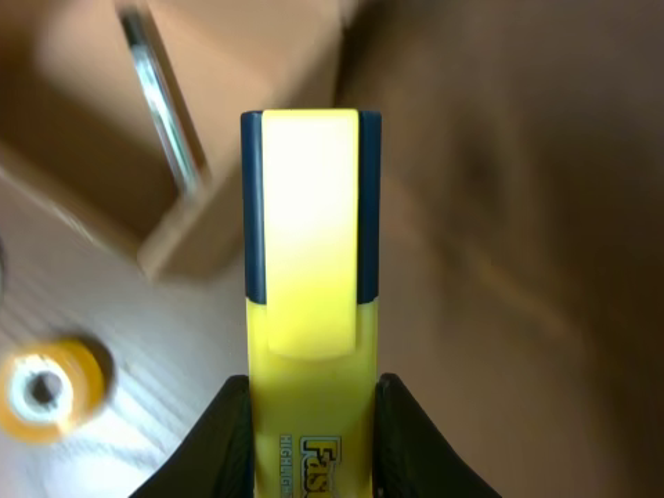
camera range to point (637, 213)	28.7 cm
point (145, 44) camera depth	26.9 cm
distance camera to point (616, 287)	28.1 cm
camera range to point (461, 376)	27.0 cm
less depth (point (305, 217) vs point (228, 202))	Point (305, 217)
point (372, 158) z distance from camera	7.6 cm
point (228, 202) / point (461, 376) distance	17.3 cm
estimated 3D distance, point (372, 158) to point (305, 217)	1.5 cm
